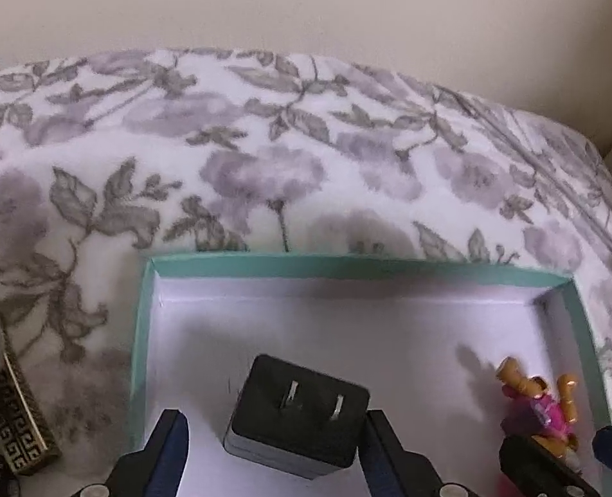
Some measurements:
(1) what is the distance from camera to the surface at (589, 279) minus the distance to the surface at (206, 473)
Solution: Around 11.7 centimetres deeper.
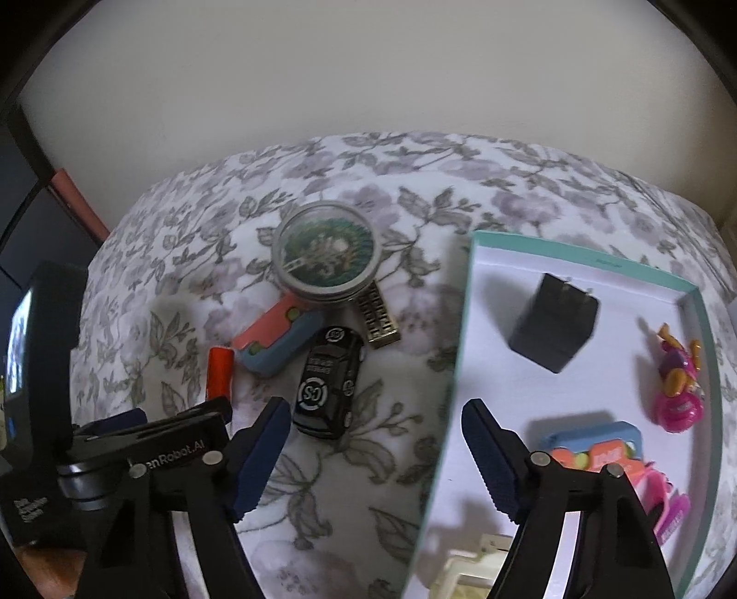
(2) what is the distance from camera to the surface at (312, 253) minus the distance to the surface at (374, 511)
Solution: Around 3.3 centimetres deeper.
